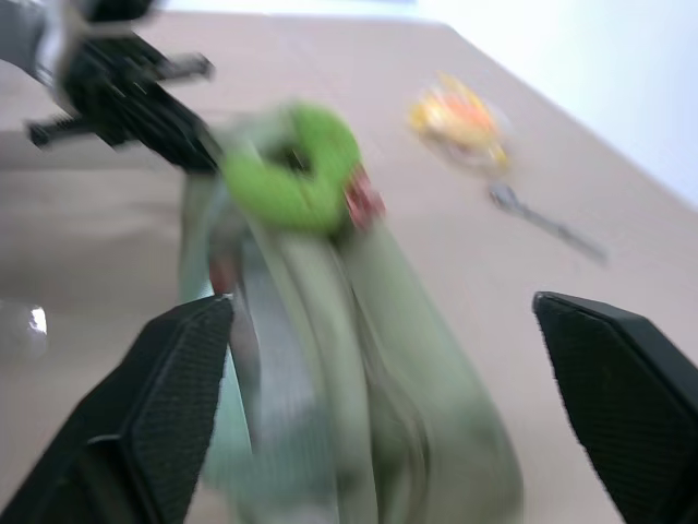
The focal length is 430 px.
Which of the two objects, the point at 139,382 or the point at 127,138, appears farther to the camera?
the point at 127,138

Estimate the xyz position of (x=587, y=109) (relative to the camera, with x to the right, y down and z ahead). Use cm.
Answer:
(36.7, -22.8, 63.8)

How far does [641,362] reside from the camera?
67 mm

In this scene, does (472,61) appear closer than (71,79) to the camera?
No

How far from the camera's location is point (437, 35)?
84.8 centimetres

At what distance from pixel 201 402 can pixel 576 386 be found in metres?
0.07

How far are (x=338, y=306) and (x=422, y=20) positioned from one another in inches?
35.06

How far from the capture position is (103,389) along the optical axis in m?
0.06

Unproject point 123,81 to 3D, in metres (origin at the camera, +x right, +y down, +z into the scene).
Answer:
(-0.131, -0.109, 0.257)

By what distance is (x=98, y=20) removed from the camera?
0.25m

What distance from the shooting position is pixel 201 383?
8.0cm

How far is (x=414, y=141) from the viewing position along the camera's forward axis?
0.53 meters

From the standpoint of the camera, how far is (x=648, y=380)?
65 millimetres

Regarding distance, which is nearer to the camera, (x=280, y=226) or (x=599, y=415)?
(x=599, y=415)

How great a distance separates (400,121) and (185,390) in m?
0.54

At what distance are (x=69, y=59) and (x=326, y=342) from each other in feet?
0.75

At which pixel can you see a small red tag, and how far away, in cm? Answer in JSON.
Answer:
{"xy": [362, 199], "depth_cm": 20.7}

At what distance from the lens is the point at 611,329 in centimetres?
7.5
